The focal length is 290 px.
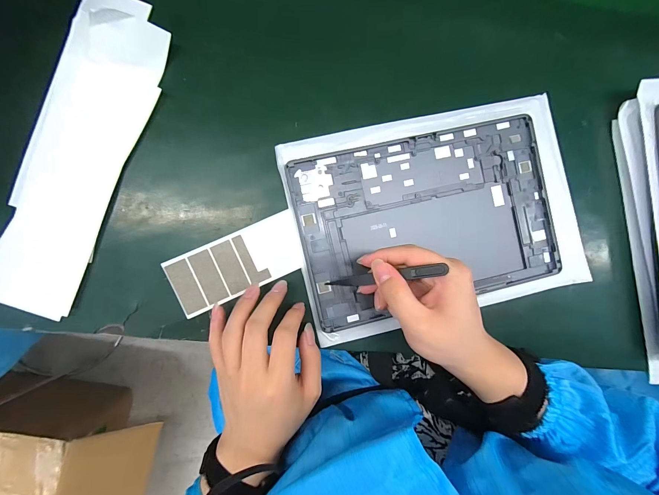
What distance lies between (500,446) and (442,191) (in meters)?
0.221

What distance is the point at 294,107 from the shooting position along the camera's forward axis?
293 mm

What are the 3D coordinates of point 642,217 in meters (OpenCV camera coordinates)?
(0.331, -0.032, 0.311)

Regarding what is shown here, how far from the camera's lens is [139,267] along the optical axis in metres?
0.273

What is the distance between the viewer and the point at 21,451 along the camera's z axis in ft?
2.267

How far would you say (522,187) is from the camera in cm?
30.6

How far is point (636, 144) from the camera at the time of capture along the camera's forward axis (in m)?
0.308

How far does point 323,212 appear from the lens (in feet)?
0.937

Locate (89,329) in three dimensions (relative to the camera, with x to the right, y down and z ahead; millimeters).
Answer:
(-220, 75, 269)

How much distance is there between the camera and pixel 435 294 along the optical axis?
0.739ft

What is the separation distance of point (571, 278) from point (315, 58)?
348 mm

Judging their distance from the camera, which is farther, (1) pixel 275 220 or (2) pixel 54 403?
(2) pixel 54 403

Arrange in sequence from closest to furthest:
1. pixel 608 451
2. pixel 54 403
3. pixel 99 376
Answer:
pixel 608 451 → pixel 54 403 → pixel 99 376

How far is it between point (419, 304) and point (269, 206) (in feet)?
0.532

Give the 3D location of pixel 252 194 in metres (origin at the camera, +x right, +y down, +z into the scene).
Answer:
(-0.075, -0.051, 0.284)

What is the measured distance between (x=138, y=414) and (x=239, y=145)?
1056 millimetres

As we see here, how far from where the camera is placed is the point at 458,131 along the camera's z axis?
0.978 feet

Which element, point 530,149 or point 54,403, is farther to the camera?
point 54,403

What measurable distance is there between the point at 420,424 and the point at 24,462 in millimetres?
975

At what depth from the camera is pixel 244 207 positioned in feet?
0.930

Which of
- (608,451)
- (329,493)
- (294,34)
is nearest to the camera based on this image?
(329,493)

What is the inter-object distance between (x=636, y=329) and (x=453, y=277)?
27.8 cm

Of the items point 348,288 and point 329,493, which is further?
point 348,288
